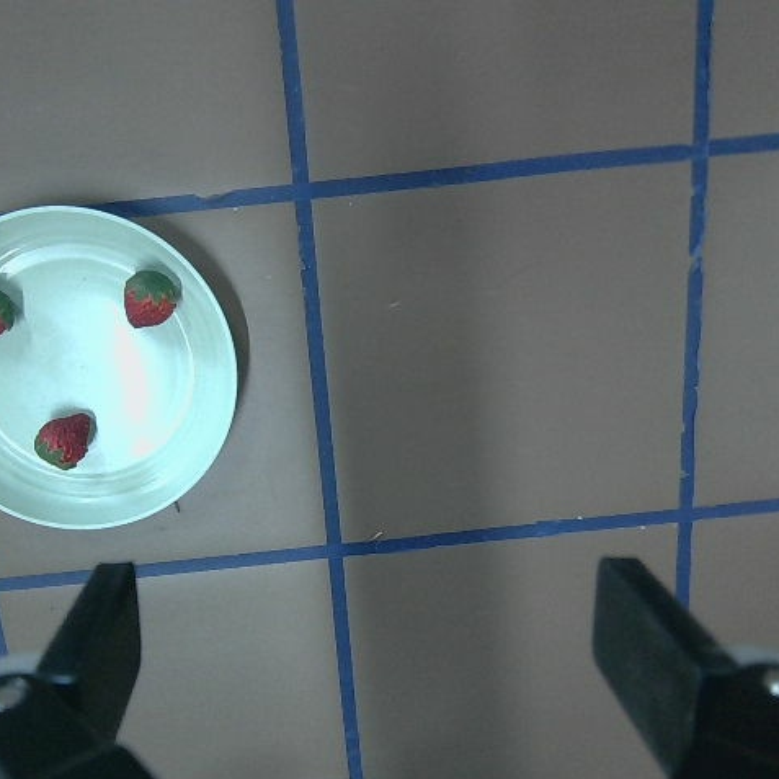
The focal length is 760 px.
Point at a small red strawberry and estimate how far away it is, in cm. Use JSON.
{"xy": [151, 293], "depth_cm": 43.7}
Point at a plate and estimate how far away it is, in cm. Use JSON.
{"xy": [157, 384], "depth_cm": 47.8}
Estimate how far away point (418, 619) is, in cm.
53.4
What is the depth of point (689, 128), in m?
0.451
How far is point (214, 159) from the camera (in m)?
0.450
